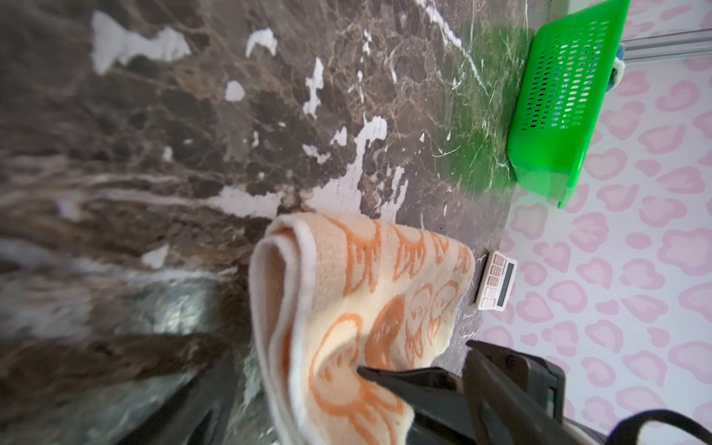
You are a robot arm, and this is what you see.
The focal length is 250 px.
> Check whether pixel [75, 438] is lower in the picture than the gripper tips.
Yes.
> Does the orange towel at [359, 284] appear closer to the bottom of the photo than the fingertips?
No.
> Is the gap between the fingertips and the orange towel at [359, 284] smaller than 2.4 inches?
Yes.
